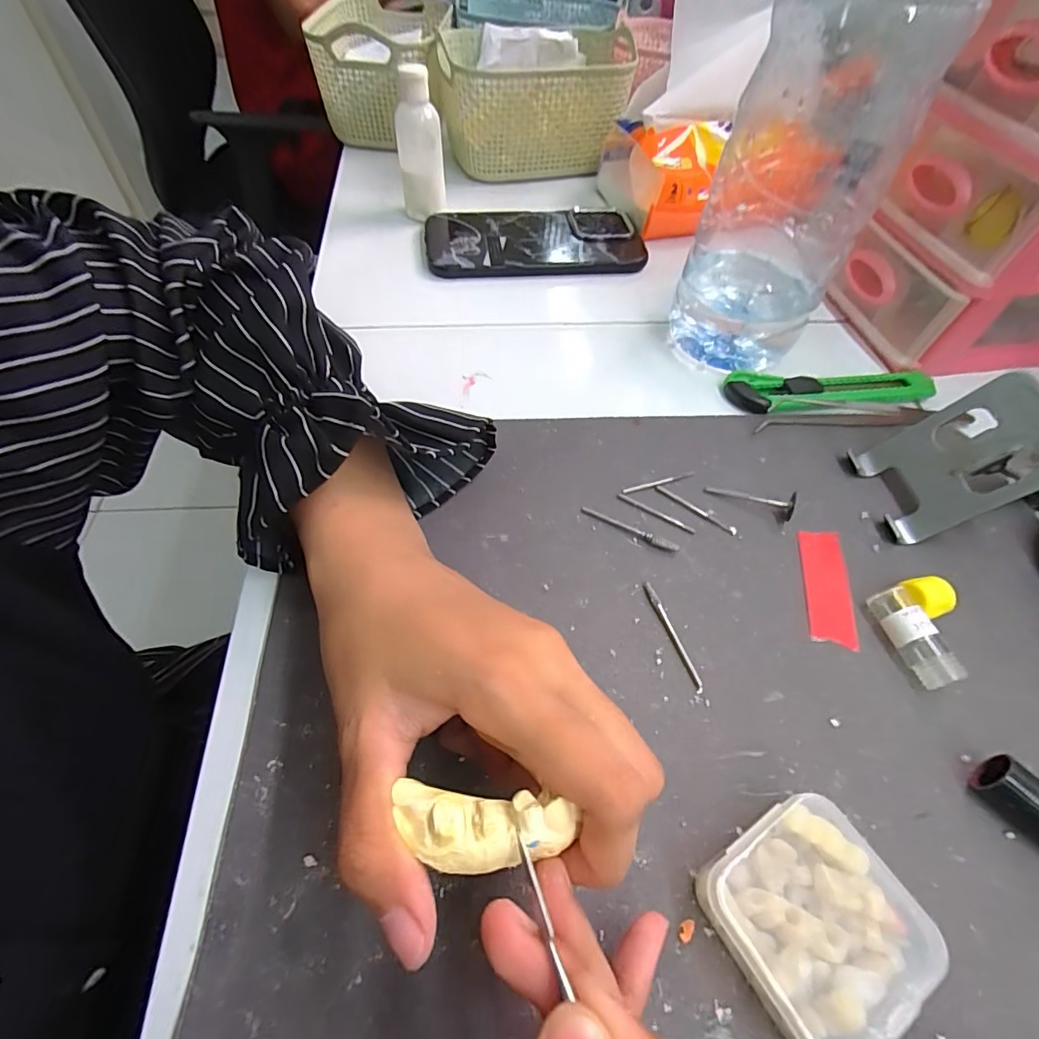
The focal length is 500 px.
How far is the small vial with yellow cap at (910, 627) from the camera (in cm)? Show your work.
Opposite edges: (902, 581), (947, 686)
True span across the view: about 5.1 cm
Apparent span = sqrt((947 - 902)^2 + (686 - 581)^2) = 114 px
Depth = focal length * true span / apparent span = 500 * 5.1 / 114 = 22.4 cm
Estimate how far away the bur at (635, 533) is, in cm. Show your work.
Opposite edges: (580, 508), (677, 552)
True span across the view: about 5.3 cm
Apparent span = sqrt((677 - 580)^2 + (552 - 508)^2) = 107 px
Depth = focal length * true span / apparent span = 500 * 5.3 / 107 = 24.8 cm
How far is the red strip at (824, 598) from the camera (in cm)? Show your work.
Opposite edges: (820, 532), (834, 644)
True span across the view: about 5.4 cm
Apparent span = sqrt((834 - 820)^2 + (644 - 532)^2) = 113 px
Depth = focal length * true span / apparent span = 500 * 5.4 / 113 = 23.9 cm
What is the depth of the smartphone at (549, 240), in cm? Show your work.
Opposite edges: (425, 247), (645, 243)
True span across the view: about 17.7 cm
Apparent span = sqrt((645 - 425)^2 + (247 - 243)^2) = 220 px
Depth = focal length * true span / apparent span = 500 * 17.7 / 220 = 40.2 cm
